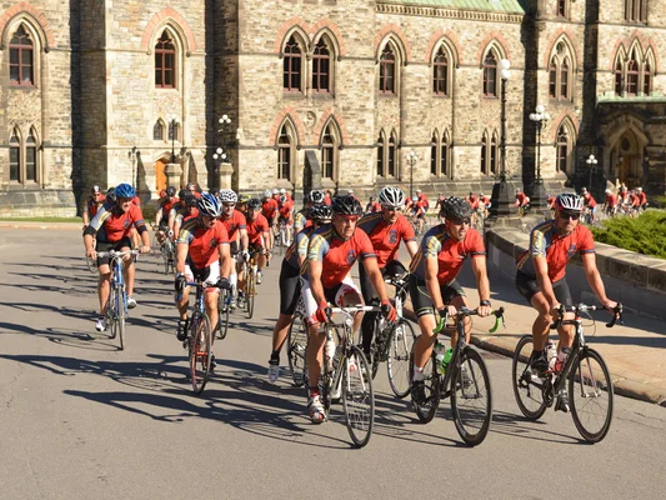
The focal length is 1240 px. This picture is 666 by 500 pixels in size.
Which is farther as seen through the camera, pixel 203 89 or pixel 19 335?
pixel 203 89

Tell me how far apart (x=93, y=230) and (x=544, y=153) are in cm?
4656

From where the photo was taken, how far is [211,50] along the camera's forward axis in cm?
4730

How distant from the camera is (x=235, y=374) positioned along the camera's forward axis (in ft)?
43.0

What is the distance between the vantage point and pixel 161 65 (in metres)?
46.0

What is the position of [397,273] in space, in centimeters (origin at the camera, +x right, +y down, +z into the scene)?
(71, 25, 1357)

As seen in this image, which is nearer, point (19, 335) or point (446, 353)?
point (446, 353)

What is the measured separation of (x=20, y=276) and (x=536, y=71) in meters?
39.0

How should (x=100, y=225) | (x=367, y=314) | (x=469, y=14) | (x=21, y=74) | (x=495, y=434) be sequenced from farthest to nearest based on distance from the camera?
1. (x=469, y=14)
2. (x=21, y=74)
3. (x=100, y=225)
4. (x=367, y=314)
5. (x=495, y=434)

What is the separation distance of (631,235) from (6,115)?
29.3 metres

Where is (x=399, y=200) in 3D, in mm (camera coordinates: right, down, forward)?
(644, -480, 12096)

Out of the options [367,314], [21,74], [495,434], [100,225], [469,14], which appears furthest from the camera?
[469,14]

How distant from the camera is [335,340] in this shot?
1057cm

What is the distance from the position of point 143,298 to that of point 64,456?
11375 millimetres

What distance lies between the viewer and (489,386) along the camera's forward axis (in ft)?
31.1

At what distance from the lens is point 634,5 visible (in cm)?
6280

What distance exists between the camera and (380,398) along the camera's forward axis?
38.8 ft

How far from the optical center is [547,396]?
10.5 meters

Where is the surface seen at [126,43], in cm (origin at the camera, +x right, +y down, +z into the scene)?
(-736, -738, 4435)

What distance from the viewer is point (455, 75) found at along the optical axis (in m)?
56.1

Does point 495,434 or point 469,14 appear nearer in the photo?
point 495,434

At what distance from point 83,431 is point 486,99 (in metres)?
49.5

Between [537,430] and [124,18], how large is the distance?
1425 inches
